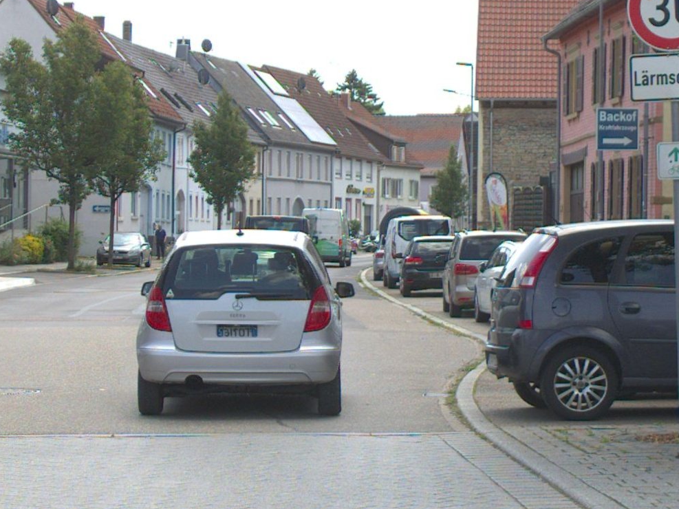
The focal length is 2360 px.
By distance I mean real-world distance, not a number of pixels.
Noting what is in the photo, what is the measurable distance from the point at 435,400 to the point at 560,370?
324cm

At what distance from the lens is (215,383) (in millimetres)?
19733

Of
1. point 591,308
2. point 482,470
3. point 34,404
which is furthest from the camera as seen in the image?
point 34,404

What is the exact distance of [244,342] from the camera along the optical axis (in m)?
19.4

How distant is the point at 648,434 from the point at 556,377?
1780 millimetres

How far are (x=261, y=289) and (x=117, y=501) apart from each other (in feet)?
19.3

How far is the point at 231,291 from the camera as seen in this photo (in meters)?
19.4

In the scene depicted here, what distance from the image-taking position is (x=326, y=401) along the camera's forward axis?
1976 centimetres

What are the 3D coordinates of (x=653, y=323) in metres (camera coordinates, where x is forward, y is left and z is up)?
(19.23, -2.54, -0.56)

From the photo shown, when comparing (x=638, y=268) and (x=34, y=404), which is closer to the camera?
(x=638, y=268)

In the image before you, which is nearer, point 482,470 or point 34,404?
point 482,470

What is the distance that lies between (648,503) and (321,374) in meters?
6.37

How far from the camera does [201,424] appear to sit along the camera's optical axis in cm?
1933

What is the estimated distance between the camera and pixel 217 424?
1932cm

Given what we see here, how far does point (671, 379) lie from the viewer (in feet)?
63.3

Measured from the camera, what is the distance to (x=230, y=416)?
20.1 meters

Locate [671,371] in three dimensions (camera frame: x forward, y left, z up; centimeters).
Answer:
(1924, -268, -94)

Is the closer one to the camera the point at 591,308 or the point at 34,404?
the point at 591,308

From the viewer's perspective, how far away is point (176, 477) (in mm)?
15366

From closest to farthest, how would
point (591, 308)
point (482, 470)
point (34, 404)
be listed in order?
point (482, 470), point (591, 308), point (34, 404)

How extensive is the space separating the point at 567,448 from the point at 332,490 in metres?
2.74

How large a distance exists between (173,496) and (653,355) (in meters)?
6.19

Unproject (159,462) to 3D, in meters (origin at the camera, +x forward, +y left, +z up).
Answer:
(16.38, 1.25, -1.44)
